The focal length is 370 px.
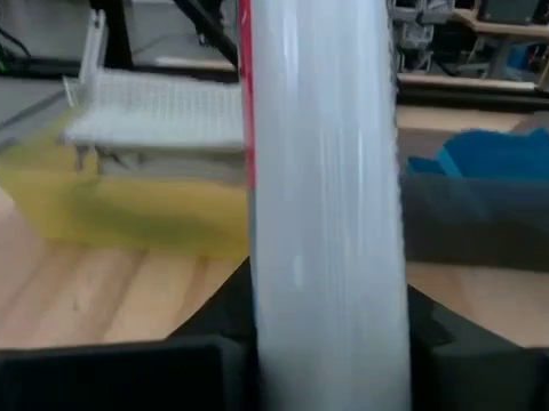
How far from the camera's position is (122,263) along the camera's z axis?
0.893 feet

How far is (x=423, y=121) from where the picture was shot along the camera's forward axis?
0.53 metres

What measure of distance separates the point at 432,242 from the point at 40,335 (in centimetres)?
26.6

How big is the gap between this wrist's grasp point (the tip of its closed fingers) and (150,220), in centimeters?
18.7

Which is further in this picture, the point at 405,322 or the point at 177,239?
the point at 177,239

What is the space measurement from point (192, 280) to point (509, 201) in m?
0.22

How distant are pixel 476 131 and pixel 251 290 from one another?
0.946 feet

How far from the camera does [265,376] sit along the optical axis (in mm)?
61

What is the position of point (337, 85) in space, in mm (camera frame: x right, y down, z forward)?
(11, -21, 63)

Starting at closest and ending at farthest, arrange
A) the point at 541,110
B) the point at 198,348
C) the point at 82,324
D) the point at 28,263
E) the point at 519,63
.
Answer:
1. the point at 198,348
2. the point at 82,324
3. the point at 28,263
4. the point at 541,110
5. the point at 519,63

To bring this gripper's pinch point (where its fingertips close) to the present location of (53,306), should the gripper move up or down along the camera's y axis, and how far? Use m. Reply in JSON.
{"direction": "down", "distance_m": 0.046}

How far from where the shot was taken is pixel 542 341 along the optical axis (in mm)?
227

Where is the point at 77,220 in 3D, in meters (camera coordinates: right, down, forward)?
(-0.145, 0.011, 0.272)

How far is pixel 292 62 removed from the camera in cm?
6.5

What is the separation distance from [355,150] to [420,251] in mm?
237

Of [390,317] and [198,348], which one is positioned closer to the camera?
[198,348]

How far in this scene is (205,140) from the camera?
279 mm

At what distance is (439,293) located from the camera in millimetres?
258

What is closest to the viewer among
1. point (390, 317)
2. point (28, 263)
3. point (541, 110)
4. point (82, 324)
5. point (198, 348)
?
point (198, 348)

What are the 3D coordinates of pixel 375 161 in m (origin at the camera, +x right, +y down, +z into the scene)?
(0.017, -0.008, 0.063)

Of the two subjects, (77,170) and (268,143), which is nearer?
(268,143)

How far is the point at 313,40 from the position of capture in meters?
0.06

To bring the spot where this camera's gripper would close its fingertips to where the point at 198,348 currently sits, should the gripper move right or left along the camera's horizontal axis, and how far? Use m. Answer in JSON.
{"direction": "left", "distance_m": 0.019}

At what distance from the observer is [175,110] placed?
31.9 cm

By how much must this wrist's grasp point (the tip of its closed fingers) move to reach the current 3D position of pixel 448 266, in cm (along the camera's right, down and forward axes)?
(12.2, 2.8, 17.2)

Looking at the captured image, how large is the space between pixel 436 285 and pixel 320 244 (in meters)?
0.24

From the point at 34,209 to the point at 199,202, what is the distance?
0.12m
